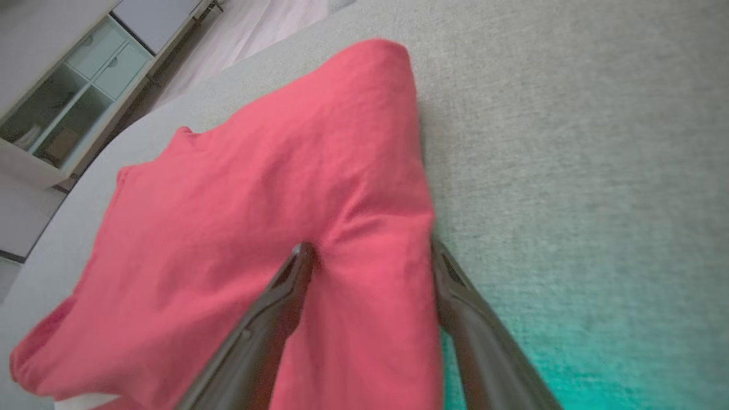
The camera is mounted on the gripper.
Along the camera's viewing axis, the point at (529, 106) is 106 millimetres out.
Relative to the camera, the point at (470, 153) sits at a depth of 109 millimetres.
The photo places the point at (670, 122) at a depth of 83 millimetres.
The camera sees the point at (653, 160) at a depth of 81 millimetres.
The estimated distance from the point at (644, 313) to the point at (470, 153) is 71 millimetres.
